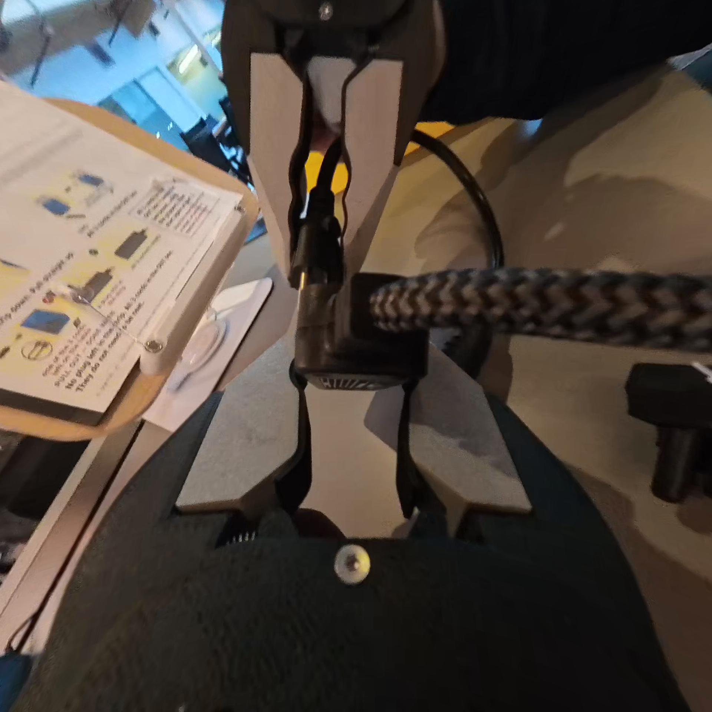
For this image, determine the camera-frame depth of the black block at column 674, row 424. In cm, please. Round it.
9
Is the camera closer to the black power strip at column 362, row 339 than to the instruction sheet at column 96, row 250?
Yes.
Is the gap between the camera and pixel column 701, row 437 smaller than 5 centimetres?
No.
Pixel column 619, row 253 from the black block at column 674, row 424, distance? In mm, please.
114
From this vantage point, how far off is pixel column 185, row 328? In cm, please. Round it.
26
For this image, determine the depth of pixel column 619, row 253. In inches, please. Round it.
6
